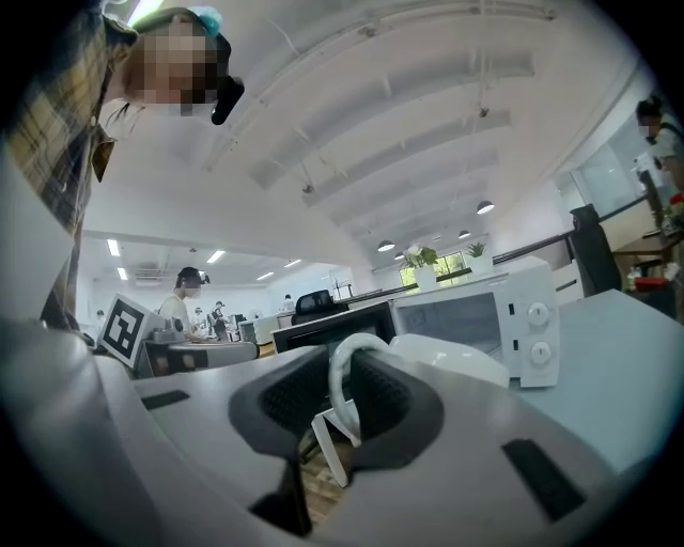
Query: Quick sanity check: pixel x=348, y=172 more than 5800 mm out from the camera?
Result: No.
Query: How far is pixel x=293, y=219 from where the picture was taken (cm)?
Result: Roughly 371.7 cm.
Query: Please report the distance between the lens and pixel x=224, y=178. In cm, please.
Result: 228.2 cm from the camera.
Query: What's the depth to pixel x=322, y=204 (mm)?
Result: 4223 mm or so.
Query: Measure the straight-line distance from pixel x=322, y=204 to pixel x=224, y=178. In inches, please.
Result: It's about 97.9 in.
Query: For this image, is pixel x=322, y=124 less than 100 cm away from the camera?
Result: No.
